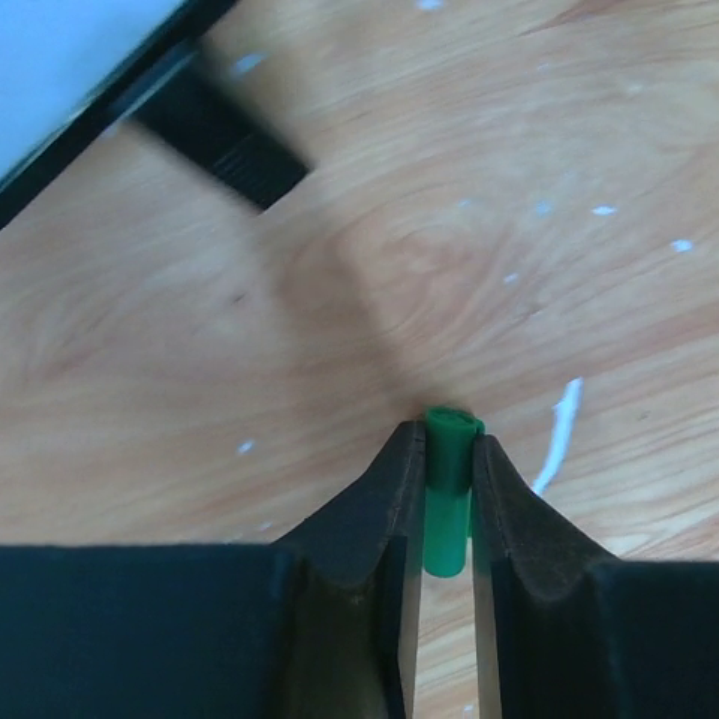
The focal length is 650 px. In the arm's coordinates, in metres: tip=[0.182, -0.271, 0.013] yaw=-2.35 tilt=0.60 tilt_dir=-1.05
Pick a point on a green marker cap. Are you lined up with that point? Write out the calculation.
Green marker cap: pixel (450, 495)
Spot straight below the gripper: (445, 438)
Offset right in the picture ≈ 0.000 m
Offset up in the picture ≈ -0.010 m
Picture right, in the arm's axes = (cos(yaw), sin(yaw)) = (cos(-2.35), sin(-2.35)) = (-0.703, -0.711)
Picture up, in the arm's axes = (-sin(yaw), cos(yaw)) = (0.711, -0.703)
Move = offset right × picture right + offset up × picture up = 0.000 × (-0.703, -0.711) + (-0.010) × (0.711, -0.703) = (-0.007, 0.007) m
Target = tip + move = (0.182, -0.271) + (-0.007, 0.007) = (0.175, -0.264) m
Distance to move = √((-0.007)² + 0.007²) = 0.010 m
Lined up (within 0.02 m)? 0.010 < 0.02, so yes
